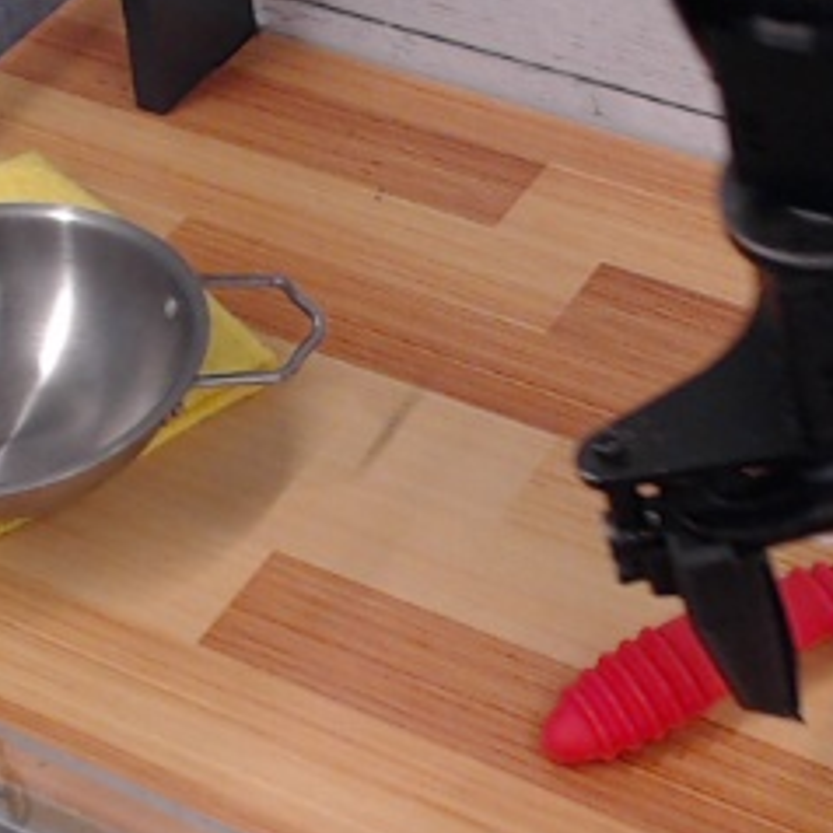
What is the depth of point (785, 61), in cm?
29.9
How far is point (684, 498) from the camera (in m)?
0.360
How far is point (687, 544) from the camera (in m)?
0.358
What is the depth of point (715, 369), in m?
0.365
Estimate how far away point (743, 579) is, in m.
0.362
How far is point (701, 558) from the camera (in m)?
0.357
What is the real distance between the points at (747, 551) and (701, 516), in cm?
1.0
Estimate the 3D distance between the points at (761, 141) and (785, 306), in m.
0.028
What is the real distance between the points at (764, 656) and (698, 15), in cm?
11.9
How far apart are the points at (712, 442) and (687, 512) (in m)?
0.015
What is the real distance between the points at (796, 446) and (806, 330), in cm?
2.5
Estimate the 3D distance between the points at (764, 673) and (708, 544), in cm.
3.5
